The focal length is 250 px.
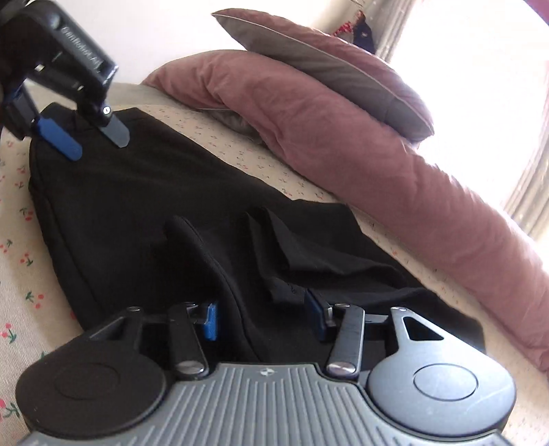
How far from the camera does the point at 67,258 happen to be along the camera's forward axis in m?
0.12

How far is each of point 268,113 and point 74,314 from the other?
0.45 m

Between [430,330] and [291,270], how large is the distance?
108 millimetres

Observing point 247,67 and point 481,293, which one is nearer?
point 481,293

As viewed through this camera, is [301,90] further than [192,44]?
No

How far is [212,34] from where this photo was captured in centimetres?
115.4

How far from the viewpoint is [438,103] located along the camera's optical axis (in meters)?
1.65

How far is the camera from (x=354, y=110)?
433 mm

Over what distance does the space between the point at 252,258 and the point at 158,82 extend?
633 mm

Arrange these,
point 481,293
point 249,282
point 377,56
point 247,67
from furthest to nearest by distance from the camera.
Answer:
point 377,56 → point 247,67 → point 481,293 → point 249,282

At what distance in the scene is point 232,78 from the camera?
18.16 inches

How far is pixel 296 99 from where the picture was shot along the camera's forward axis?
423 mm

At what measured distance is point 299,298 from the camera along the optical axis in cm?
14.9

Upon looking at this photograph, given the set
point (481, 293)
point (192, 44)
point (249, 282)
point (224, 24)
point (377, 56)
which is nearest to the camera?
point (249, 282)

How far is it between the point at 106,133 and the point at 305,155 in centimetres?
36.9

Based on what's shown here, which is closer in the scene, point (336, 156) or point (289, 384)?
point (289, 384)

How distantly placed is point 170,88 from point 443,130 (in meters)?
2.21

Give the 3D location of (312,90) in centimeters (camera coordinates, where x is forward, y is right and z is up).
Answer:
(42.8, 8.8, 27.8)

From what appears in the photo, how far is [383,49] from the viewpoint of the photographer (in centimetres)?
166.0

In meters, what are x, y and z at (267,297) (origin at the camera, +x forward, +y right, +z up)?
(0.154, 0.000, -0.039)

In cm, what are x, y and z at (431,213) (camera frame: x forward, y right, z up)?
(36.7, 28.0, 3.7)

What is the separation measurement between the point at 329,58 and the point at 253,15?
0.841ft

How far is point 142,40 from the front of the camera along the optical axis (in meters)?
0.87
